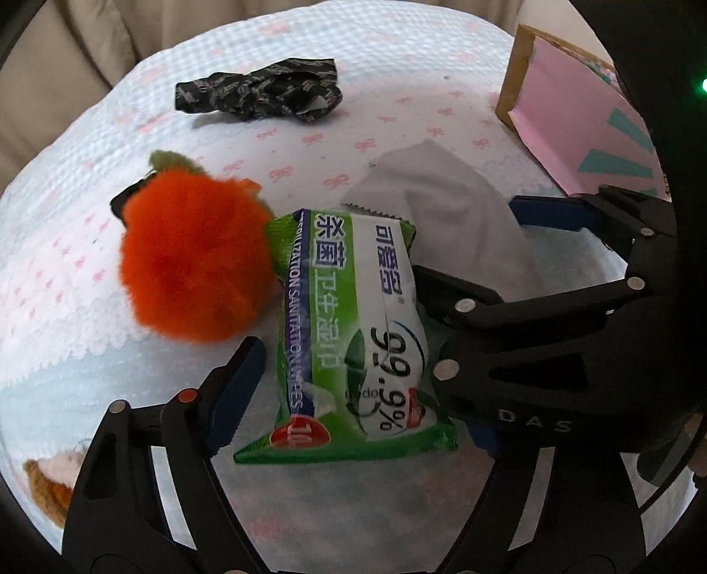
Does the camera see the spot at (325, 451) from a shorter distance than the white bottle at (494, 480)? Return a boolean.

not in the image

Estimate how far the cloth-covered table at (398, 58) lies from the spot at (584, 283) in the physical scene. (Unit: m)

0.304

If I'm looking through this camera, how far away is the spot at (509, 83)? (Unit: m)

0.171

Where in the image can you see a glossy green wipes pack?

(354, 336)

